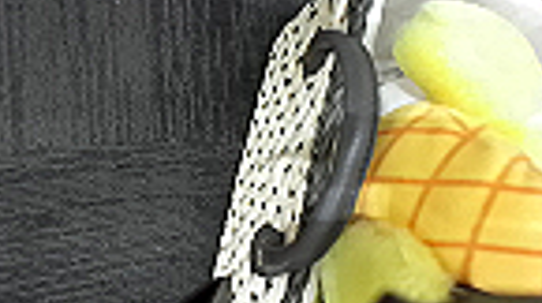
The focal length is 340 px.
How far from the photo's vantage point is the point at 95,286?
0.289 m

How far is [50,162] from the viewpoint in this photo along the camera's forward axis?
0.283 meters

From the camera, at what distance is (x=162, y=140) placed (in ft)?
1.028

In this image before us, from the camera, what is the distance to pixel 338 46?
0.165m

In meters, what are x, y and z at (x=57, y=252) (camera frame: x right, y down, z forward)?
(-0.179, 0.085, 0.281)

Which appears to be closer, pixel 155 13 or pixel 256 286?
pixel 256 286

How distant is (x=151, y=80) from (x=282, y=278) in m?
0.220

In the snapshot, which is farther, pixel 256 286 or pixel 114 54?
pixel 114 54

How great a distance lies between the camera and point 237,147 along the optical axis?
1.103ft

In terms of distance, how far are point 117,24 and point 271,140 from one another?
0.587ft

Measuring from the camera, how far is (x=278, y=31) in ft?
1.171

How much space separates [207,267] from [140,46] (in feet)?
0.714

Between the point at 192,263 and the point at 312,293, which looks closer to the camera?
the point at 312,293

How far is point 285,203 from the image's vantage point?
0.699ft

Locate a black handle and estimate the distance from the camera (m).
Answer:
(356,136), 0.136 m

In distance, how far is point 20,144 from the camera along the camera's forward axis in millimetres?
276

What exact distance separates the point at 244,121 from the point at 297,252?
20.1cm

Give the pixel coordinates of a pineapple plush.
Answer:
[457, 200]

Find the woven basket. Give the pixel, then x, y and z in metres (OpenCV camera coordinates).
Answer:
(274, 162), at (0.003, 0.008, 0.252)

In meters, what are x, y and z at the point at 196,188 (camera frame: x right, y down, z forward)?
(-0.072, 0.036, 0.321)
